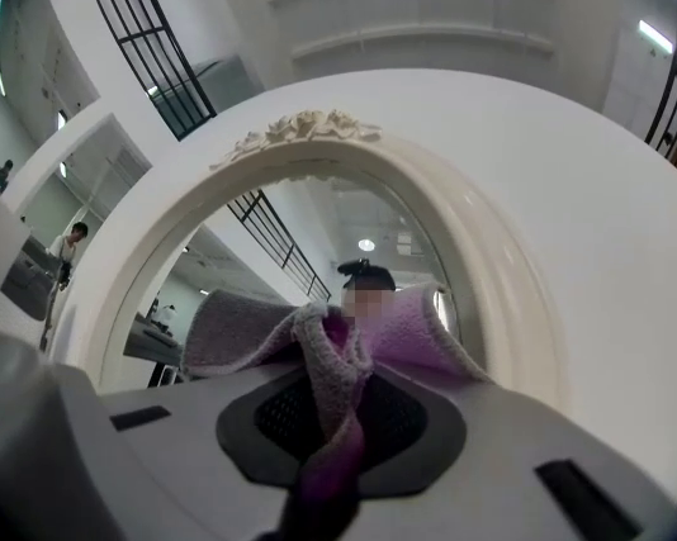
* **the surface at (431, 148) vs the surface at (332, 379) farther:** surface at (431, 148)
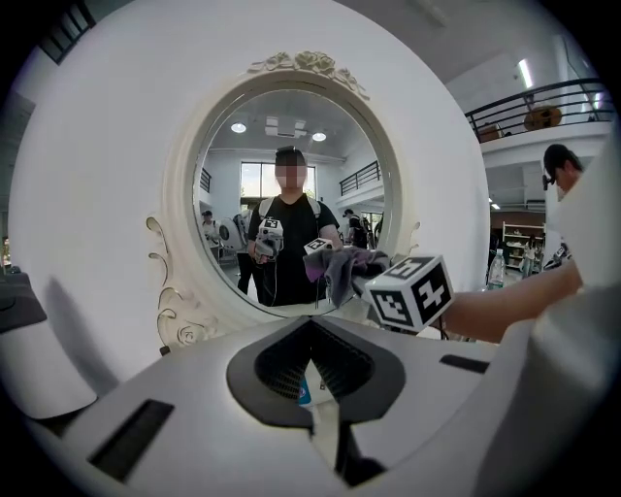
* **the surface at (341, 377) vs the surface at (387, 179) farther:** surface at (387, 179)
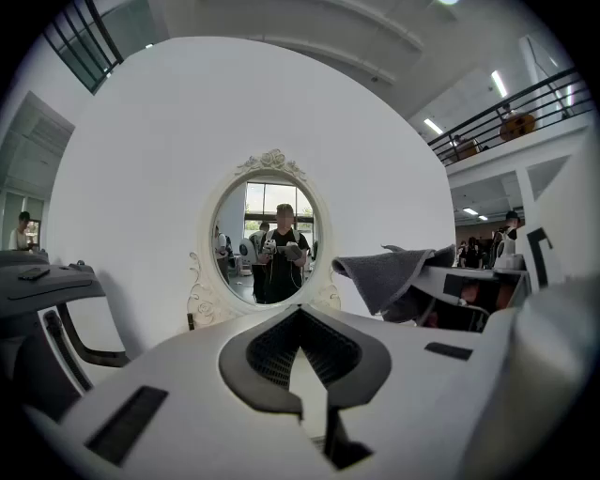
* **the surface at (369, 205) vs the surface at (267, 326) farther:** surface at (369, 205)
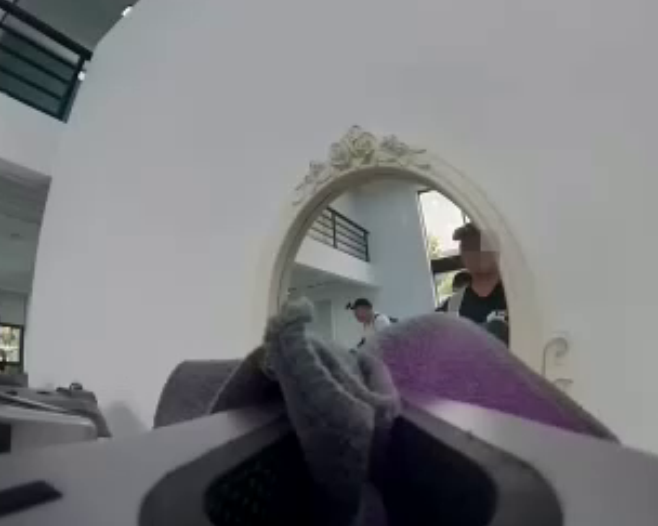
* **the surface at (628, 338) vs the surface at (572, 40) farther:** surface at (572, 40)
